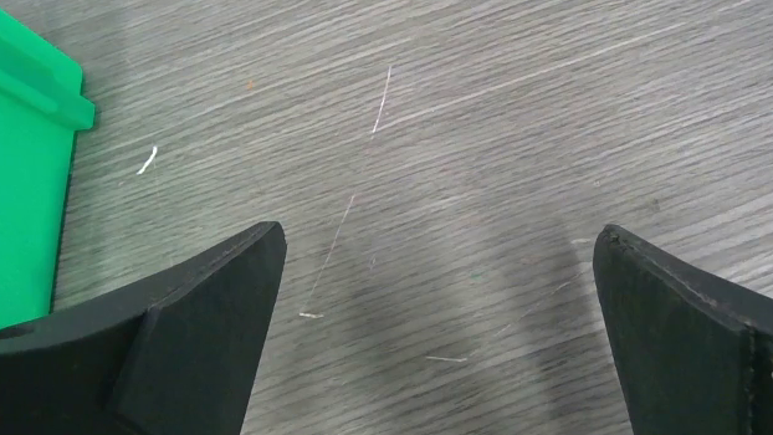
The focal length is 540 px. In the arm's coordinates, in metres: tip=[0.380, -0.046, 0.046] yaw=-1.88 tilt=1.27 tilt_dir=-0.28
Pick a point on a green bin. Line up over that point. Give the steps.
Green bin: at (6, 106)
Where the gripper would land: (445, 263)
Gap right in the image ≈ -0.137 m
Gap up in the image ≈ 0.045 m
Image right, in the arm's axes = (cos(yaw), sin(yaw)) = (cos(-1.88), sin(-1.88)) = (-0.304, -0.953)
Image up, in the arm's axes = (-sin(yaw), cos(yaw)) = (0.953, -0.304)
Move = gap right × image right + gap up × image up = -0.137 × (-0.304, -0.953) + 0.045 × (0.953, -0.304) = (0.085, 0.117) m
New position = tip + move = (0.380, -0.046) + (0.085, 0.117) = (0.465, 0.071) m
Distance to move = √(0.085² + 0.117²) = 0.145 m
Lined up before moving (within 0.02 m)? 0.145 ≥ 0.02, so no
